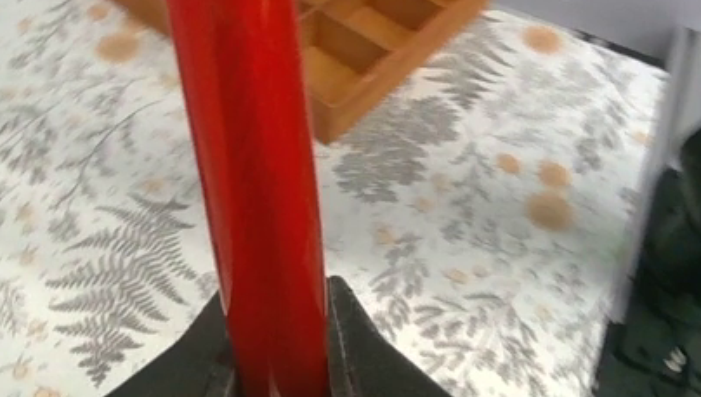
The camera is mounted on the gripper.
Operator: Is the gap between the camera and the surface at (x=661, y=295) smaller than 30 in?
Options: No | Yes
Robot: Yes
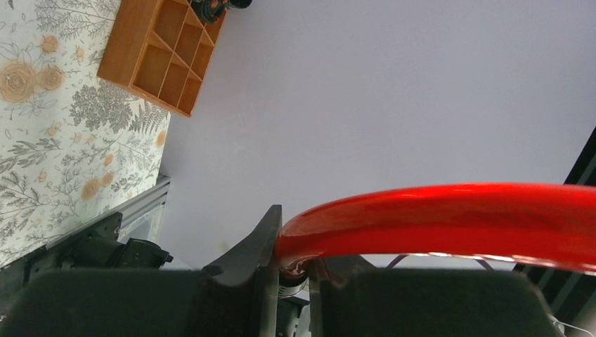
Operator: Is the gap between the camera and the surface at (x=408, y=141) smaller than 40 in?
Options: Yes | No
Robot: Yes
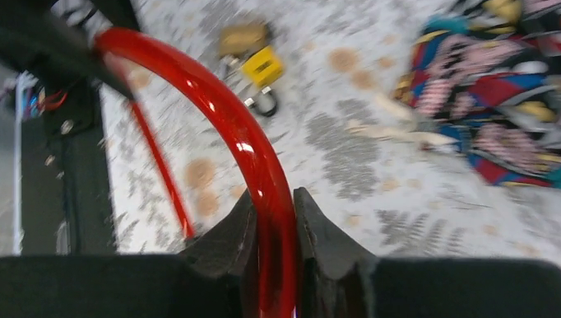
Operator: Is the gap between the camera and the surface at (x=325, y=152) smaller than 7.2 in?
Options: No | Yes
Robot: No
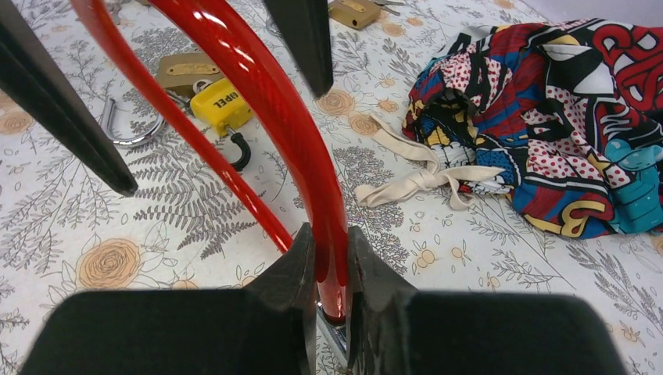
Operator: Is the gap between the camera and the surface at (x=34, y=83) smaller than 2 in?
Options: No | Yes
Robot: No
